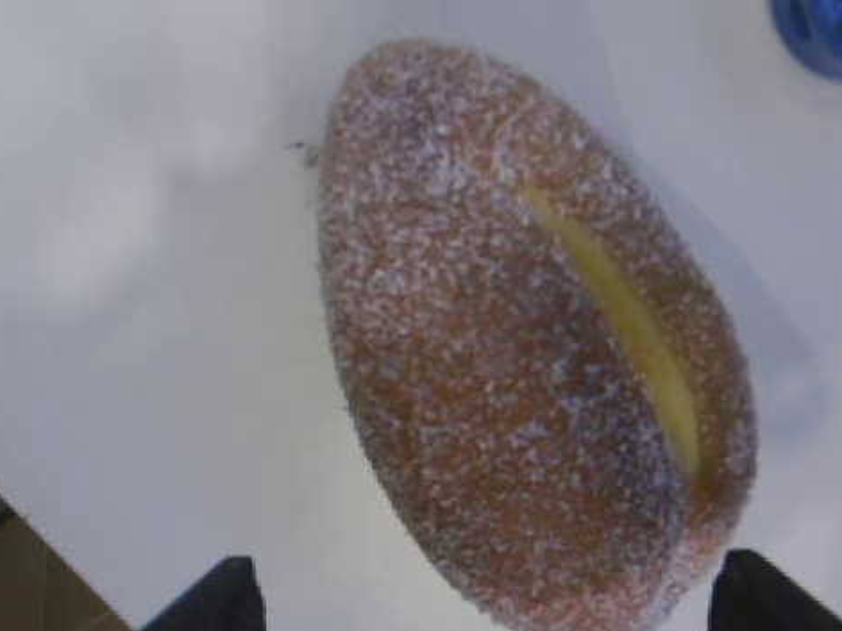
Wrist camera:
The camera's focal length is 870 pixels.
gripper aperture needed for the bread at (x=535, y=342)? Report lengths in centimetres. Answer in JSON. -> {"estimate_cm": 5.8}
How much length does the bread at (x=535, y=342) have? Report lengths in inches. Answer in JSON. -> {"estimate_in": 4.1}
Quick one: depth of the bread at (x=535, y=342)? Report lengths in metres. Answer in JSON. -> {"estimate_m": 0.124}
